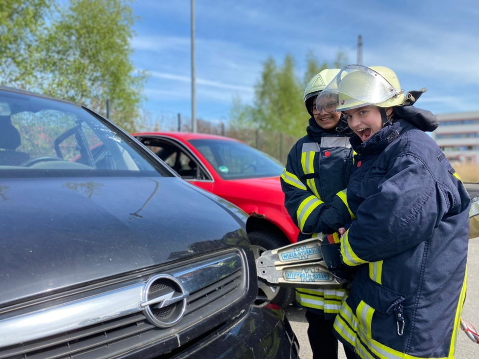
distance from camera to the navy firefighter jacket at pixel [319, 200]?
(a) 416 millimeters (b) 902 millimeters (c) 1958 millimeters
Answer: (c)
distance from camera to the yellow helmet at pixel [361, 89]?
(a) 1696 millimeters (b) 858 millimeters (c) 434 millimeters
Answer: (a)
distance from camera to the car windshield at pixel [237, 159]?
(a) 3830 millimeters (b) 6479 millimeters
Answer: (a)
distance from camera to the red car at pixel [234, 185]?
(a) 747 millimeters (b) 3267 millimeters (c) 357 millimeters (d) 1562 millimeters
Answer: (b)
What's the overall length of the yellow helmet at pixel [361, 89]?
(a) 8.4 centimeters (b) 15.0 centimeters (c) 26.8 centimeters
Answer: (c)
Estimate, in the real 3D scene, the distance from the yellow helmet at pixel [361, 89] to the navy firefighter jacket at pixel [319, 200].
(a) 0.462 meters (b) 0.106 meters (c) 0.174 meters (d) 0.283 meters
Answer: (a)
